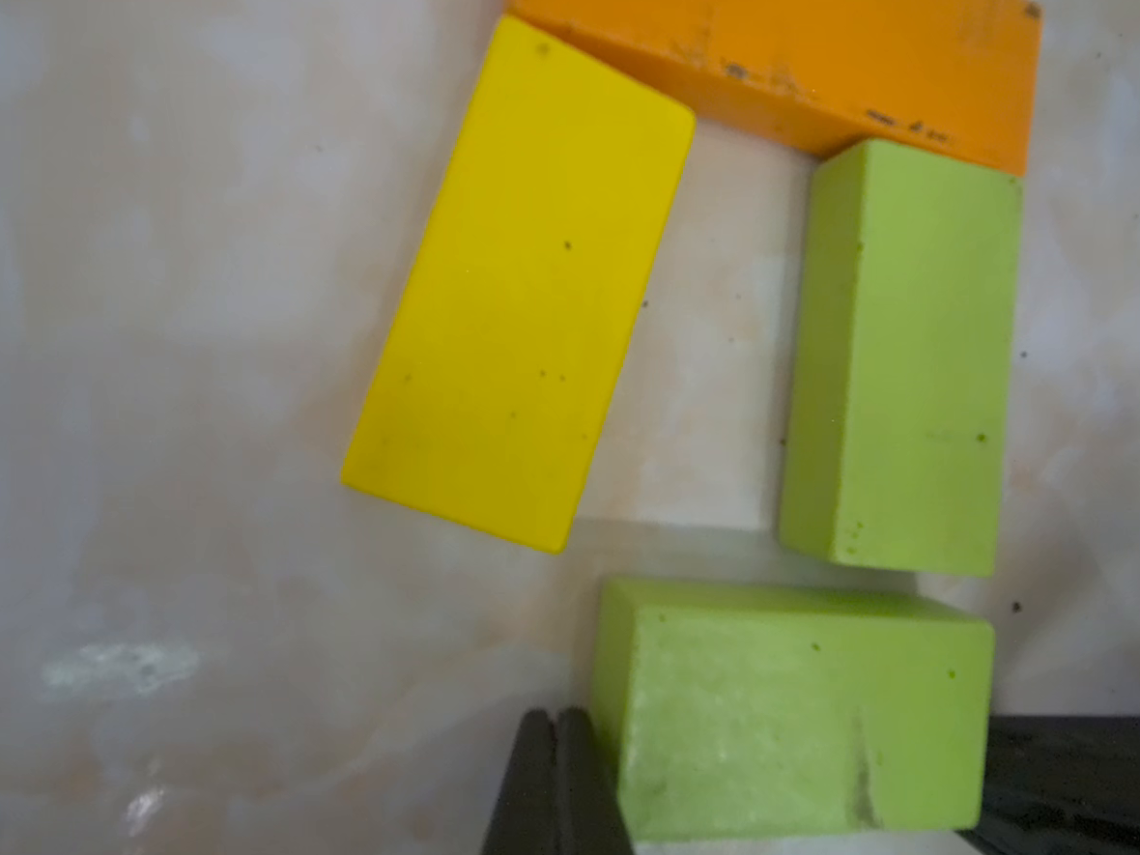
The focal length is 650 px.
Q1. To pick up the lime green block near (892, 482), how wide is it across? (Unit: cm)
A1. 3 cm

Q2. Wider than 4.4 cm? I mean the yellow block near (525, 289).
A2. no

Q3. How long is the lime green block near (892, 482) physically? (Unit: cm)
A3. 6 cm

